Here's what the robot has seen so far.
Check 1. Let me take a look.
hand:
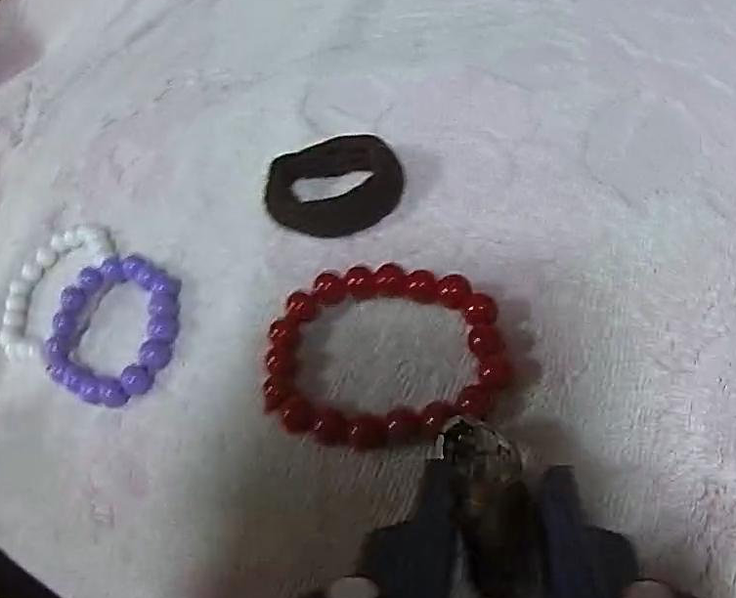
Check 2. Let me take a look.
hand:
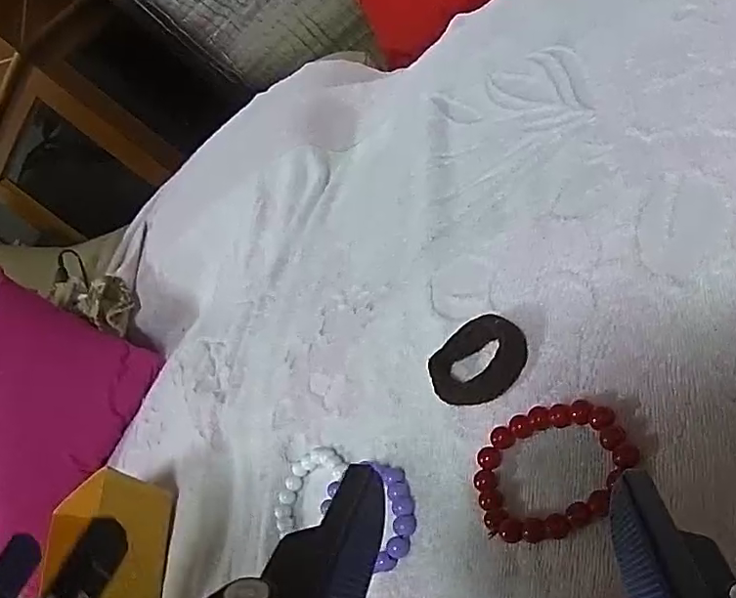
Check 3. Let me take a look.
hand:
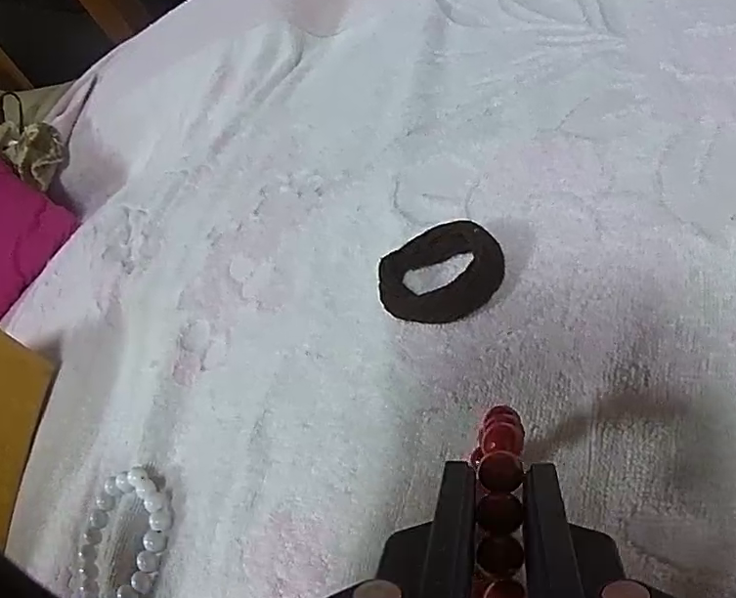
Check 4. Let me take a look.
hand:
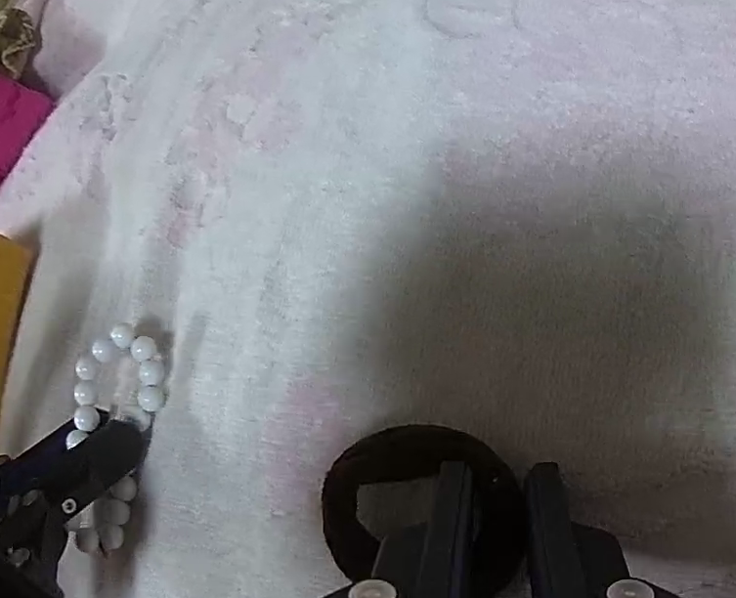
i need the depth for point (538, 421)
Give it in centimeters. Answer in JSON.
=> {"estimate_cm": 12.8}
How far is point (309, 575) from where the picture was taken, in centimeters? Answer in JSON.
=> {"estimate_cm": 14.7}
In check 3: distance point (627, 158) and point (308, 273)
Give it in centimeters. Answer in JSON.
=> {"estimate_cm": 14.5}
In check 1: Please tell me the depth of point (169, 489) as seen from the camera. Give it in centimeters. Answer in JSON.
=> {"estimate_cm": 15.2}
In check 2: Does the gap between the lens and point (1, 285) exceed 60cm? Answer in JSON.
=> {"estimate": true}
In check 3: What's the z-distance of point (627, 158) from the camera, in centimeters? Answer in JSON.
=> {"estimate_cm": 20.7}
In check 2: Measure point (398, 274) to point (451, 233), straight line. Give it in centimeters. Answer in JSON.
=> {"estimate_cm": 4.2}
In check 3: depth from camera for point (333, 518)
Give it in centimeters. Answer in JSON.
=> {"estimate_cm": 18.8}
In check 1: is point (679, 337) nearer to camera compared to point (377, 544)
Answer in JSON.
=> {"estimate": false}
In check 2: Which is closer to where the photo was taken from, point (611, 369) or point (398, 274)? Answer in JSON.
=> {"estimate": "point (611, 369)"}
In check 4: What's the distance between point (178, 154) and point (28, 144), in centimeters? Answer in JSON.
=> {"estimate_cm": 39.4}
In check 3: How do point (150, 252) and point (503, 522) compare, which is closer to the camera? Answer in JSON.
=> {"estimate": "point (503, 522)"}
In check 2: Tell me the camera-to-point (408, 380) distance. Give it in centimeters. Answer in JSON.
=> {"estimate_cm": 29.9}
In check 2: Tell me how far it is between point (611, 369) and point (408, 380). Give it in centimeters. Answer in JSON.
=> {"estimate_cm": 11.4}
